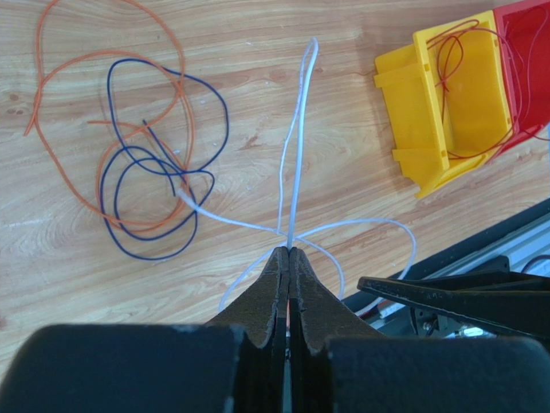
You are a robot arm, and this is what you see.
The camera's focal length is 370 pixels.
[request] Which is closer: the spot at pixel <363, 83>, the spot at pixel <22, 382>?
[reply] spot at pixel <22, 382>
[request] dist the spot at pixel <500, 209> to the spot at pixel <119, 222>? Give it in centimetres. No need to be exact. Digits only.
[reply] 53
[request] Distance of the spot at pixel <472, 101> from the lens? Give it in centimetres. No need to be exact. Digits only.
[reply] 44
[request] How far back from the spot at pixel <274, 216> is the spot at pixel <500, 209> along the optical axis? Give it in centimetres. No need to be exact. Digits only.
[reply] 16
